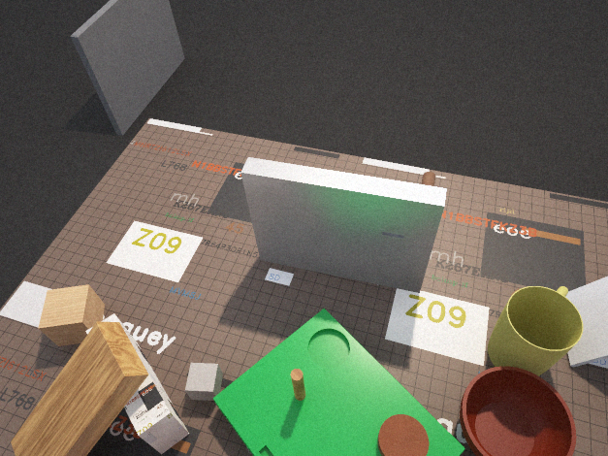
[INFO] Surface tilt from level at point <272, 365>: 0°
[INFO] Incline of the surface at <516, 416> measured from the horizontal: 1°
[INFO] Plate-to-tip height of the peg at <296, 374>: 58 mm
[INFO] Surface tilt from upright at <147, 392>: 90°
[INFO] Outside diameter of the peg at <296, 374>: 12 mm
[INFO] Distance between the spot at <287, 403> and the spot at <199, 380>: 99 mm
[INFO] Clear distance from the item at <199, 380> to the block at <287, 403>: 6 mm
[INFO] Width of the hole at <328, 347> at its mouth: 46 mm
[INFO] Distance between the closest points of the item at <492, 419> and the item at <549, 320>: 5 mm
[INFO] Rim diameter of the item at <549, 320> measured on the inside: 68 mm
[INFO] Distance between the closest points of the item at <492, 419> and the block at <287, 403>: 5 mm
